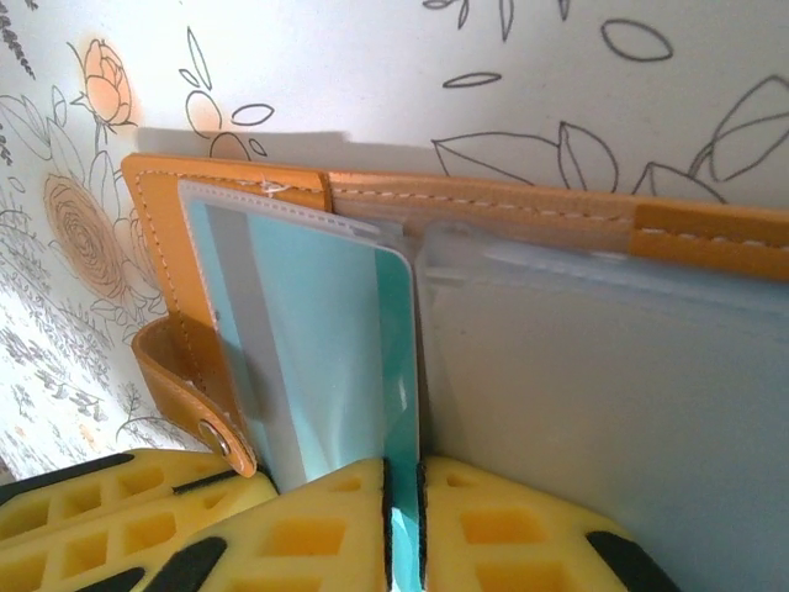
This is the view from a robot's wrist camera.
What's the fingertip-to-target distance if the target is the teal card near <321, 345>? (Unit: cm)
Answer:
3.1 cm.
